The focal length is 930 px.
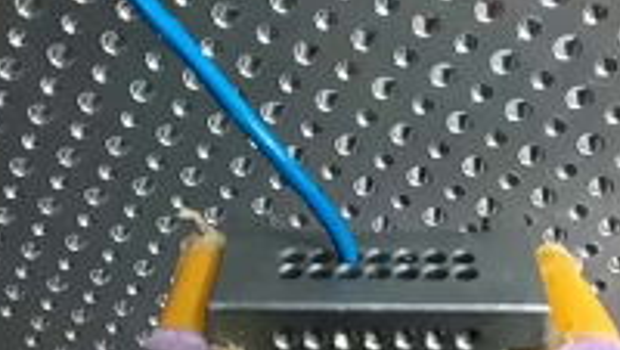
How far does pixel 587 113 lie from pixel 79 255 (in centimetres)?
20.5

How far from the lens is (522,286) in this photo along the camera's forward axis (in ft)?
0.370

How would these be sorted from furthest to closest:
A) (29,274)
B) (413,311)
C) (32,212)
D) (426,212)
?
(29,274), (32,212), (426,212), (413,311)

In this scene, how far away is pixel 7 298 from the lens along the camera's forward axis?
0.403 m

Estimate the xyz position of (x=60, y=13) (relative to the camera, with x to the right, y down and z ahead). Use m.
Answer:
(-0.080, -0.052, 0.303)

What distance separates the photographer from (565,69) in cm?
29.2

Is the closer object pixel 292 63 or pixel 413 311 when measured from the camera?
pixel 413 311

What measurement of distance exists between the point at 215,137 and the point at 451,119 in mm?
83

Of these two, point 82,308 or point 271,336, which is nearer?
point 271,336

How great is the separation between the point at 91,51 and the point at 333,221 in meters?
0.210

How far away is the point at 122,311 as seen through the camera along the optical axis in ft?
1.316

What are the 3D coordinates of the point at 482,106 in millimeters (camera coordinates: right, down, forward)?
(57, -23, 306)

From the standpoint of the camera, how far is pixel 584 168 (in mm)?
317

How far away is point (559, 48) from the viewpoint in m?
0.289

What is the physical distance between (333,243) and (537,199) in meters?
0.223

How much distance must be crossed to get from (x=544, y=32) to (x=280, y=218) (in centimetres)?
12.3

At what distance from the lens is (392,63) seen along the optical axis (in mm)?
299

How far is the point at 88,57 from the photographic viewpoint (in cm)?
31.4

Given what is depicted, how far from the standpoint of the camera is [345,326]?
4.40 inches

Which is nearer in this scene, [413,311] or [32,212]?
[413,311]

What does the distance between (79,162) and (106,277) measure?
0.063m

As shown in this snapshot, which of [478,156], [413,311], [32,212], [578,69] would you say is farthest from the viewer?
[32,212]

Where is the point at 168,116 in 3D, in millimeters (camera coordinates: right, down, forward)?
(-49, -21, 326)
